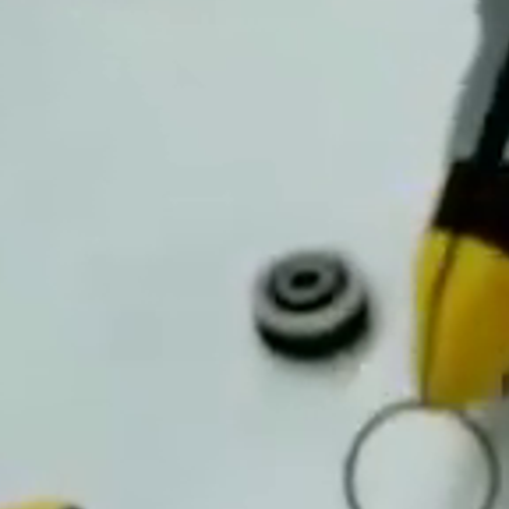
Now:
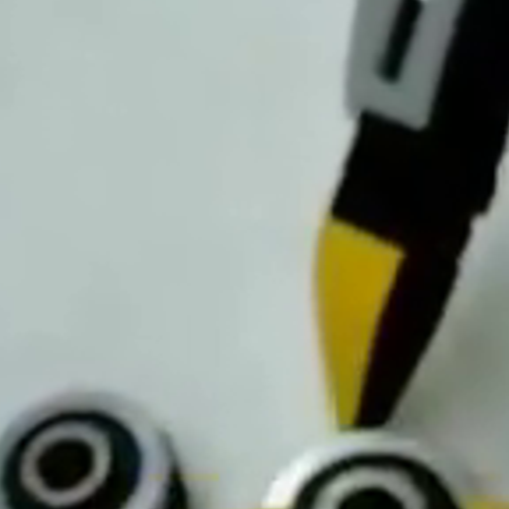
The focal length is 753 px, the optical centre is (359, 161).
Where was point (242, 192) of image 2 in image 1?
[410, 149]
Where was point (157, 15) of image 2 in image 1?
[347, 27]
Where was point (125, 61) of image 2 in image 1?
[325, 60]
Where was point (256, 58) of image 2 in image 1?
[421, 62]
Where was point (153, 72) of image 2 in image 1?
[347, 68]
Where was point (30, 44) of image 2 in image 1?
[249, 43]
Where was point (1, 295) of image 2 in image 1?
[247, 204]
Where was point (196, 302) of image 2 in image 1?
[379, 210]
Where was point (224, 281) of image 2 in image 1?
[397, 199]
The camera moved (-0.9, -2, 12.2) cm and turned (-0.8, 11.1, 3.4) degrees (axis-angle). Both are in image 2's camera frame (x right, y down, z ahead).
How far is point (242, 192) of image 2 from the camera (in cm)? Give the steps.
Match in image 1: (410, 149)
Lens distortion: small
Corrected for the turn = (410, 149) rotated by (0.8, -11.1, -3.4) degrees = (262, 140)
Shift in y = 140 - 192 = -52 px
Pixels from centre = 140 - 161 = -21 px
Depth = (focal length * move down - pixels from centre * move ahead) / shift = (753 * (-2) - (-21) * 12.2) / (-52) = (-1506 - (-256.2)) / (-52) = -1249.8 / (-52) = 24.0 cm
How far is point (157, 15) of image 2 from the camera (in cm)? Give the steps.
Match in image 1: (347, 27)
Lens distortion: too large to triangulate
Depth ≈ 34.6 cm
